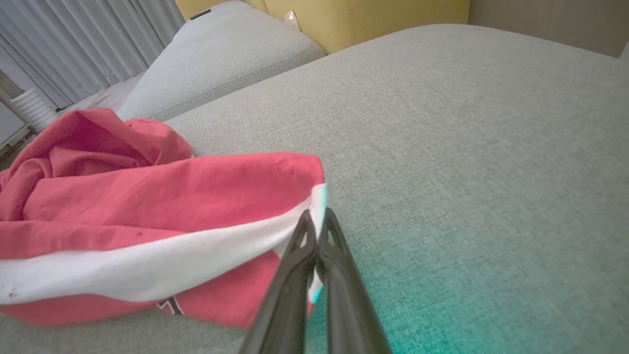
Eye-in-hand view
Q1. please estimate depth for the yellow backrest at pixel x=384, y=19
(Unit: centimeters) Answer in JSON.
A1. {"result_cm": 47.6}

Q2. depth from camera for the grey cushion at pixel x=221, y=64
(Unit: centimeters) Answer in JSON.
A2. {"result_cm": 56.0}

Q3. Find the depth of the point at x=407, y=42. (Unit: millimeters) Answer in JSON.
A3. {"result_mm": 312}

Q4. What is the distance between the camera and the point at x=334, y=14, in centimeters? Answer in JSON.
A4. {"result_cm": 49.6}

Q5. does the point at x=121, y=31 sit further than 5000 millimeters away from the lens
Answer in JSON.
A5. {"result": false}

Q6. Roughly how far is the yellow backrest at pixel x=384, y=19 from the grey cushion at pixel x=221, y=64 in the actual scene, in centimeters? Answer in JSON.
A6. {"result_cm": 37.0}

